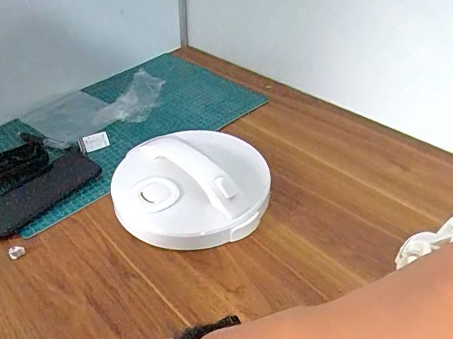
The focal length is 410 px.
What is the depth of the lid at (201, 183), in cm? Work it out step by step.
Opposite edges: (110, 190), (270, 190)
Physical size ≈ 20.4 cm
Size in the image = 270 − 110 = 160 px
Distance from the camera = focal length × physical size ÷ size in the image = 410 × 20.4 ÷ 160 = 52.3 cm
